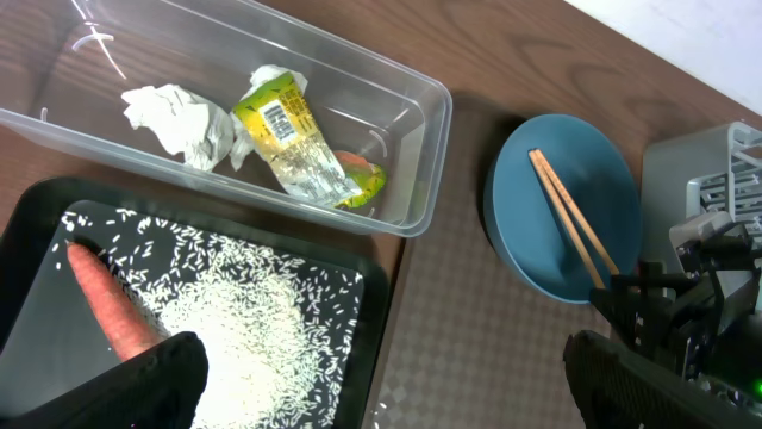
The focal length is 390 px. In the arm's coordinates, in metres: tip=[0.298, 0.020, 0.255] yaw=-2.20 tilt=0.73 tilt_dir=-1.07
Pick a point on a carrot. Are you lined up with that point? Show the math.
Carrot: at (113, 316)
Going straight down, the gripper lands at: (275, 306)
Gap right in the picture: about -0.116 m
Gap up in the picture: about -0.007 m
Picture right, in the arm's axes = (cos(yaw), sin(yaw)) = (cos(-2.20), sin(-2.20)) = (-0.589, -0.808)
Picture up, in the arm's axes = (-sin(yaw), cos(yaw)) = (0.808, -0.589)
Move = gap right * picture right + gap up * picture up = -0.116 * (-0.589, -0.808) + (-0.007) * (0.808, -0.589) = (0.063, 0.098) m
Goal = tip + move = (0.298, 0.020) + (0.063, 0.098) = (0.361, 0.118) m
Length of the move = sqrt(0.063^2 + 0.098^2) = 0.117 m
Lined up (within 0.02 m)? 0.117 >= 0.02, so no
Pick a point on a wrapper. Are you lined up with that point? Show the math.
Wrapper: at (292, 136)
Going straight down, the gripper lands at: (275, 306)
Gap right in the picture: about 0.001 m
Gap up in the picture: about 0.137 m
Picture right, in the arm's axes = (cos(yaw), sin(yaw)) = (cos(-2.20), sin(-2.20)) = (-0.589, -0.808)
Picture up, in the arm's axes = (-sin(yaw), cos(yaw)) = (0.808, -0.589)
Move = gap right * picture right + gap up * picture up = 0.001 * (-0.589, -0.808) + 0.137 * (0.808, -0.589) = (0.110, -0.082) m
Goal = tip + move = (0.298, 0.020) + (0.110, -0.082) = (0.408, -0.062) m
Length of the move = sqrt(0.110^2 + (-0.082)^2) = 0.137 m
Lined up (within 0.02 m)? 0.137 >= 0.02, so no
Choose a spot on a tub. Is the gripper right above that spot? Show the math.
Tub: at (405, 190)
Going straight down, the gripper lands at: (275, 306)
Gap right in the picture: about 0.102 m
Gap up in the picture: about 0.103 m
Picture right, in the arm's axes = (cos(yaw), sin(yaw)) = (cos(-2.20), sin(-2.20)) = (-0.589, -0.808)
Picture up, in the arm's axes = (-sin(yaw), cos(yaw)) = (0.808, -0.589)
Move = gap right * picture right + gap up * picture up = 0.102 * (-0.589, -0.808) + 0.103 * (0.808, -0.589) = (0.023, -0.143) m
Goal = tip + move = (0.298, 0.020) + (0.023, -0.143) = (0.321, -0.123) m
Length of the move = sqrt(0.023^2 + (-0.143)^2) = 0.145 m
Lined up (within 0.02 m)? 0.145 >= 0.02, so no
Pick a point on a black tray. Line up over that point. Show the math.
Black tray: at (29, 268)
Going straight down, the gripper lands at: (275, 306)
Gap right in the picture: about -0.178 m
Gap up in the picture: about 0.027 m
Picture right, in the arm's axes = (cos(yaw), sin(yaw)) = (cos(-2.20), sin(-2.20)) = (-0.589, -0.808)
Picture up, in the arm's axes = (-sin(yaw), cos(yaw)) = (0.808, -0.589)
Move = gap right * picture right + gap up * picture up = -0.178 * (-0.589, -0.808) + 0.027 * (0.808, -0.589) = (0.127, 0.128) m
Goal = tip + move = (0.298, 0.020) + (0.127, 0.128) = (0.425, 0.148) m
Length of the move = sqrt(0.127^2 + 0.128^2) = 0.180 m
Lined up before the move (within 0.02 m)? 0.180 >= 0.02, so no
